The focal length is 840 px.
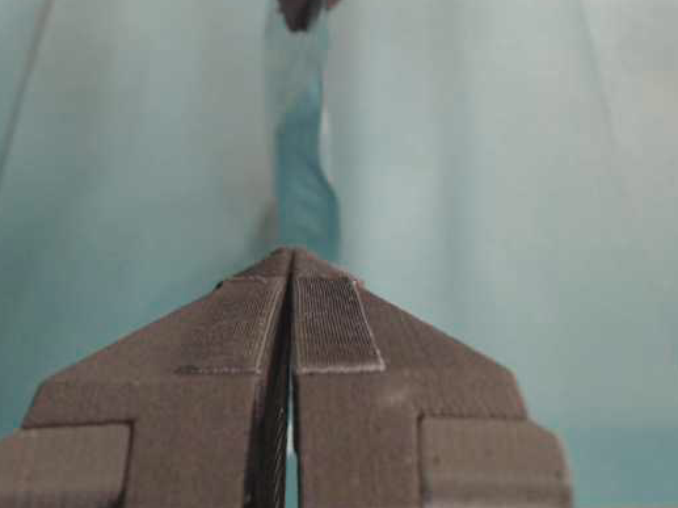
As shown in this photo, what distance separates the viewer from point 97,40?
460mm

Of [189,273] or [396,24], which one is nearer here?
[189,273]

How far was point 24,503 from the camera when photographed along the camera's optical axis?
0.077 metres

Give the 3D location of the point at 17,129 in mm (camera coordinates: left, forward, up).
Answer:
(163, 418, 63)

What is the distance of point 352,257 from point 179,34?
173 millimetres

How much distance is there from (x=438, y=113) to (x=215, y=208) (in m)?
0.135

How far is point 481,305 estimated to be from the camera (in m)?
0.386

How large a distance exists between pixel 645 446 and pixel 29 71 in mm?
356

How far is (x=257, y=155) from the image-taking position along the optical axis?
0.424 metres

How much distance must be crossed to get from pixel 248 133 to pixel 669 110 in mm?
238

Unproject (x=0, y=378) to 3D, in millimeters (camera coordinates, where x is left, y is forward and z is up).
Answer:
(140, 341, -52)

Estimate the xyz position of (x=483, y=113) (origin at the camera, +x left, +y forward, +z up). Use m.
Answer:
(-0.079, 0.456, 0.077)

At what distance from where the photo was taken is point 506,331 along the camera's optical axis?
0.379 m

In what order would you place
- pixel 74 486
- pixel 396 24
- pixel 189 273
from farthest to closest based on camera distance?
pixel 396 24
pixel 189 273
pixel 74 486

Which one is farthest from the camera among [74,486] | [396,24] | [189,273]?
[396,24]

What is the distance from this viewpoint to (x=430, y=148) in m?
0.439

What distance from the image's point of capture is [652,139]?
458 millimetres

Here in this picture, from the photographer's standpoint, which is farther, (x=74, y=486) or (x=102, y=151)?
(x=102, y=151)

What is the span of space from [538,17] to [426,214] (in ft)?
0.565

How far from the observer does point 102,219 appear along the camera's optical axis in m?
0.392

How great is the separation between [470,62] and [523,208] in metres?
0.105

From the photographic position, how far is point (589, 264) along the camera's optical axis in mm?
405

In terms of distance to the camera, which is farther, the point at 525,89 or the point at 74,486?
the point at 525,89
